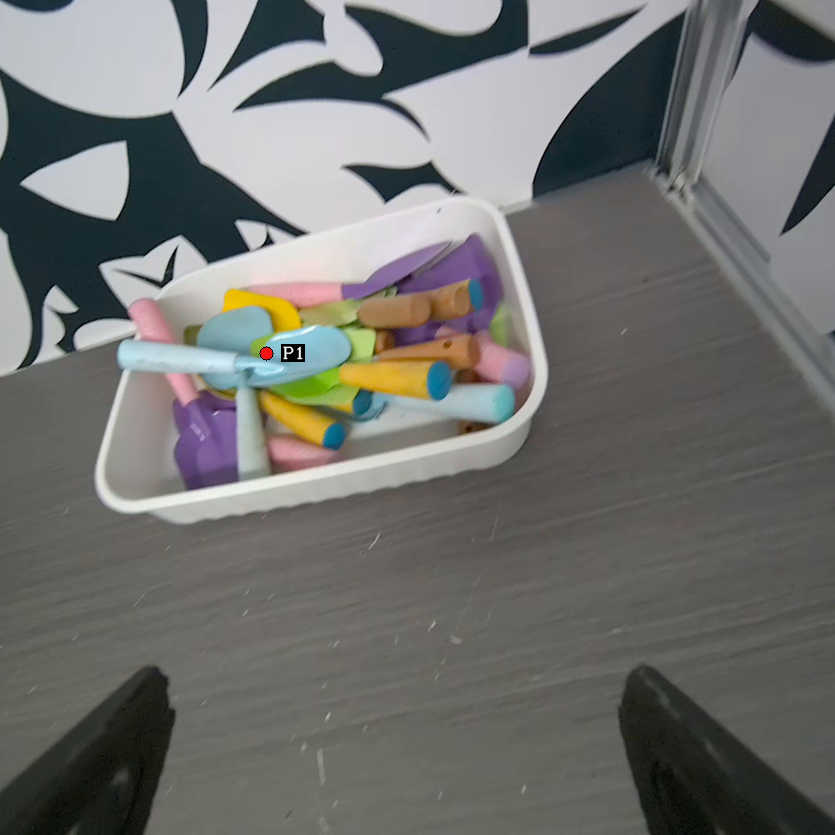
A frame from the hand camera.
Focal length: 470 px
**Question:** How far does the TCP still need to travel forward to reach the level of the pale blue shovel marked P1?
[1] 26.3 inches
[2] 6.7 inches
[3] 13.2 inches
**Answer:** [3] 13.2 inches

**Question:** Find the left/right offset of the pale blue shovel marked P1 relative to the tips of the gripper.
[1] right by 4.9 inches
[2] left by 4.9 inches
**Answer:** [2] left by 4.9 inches

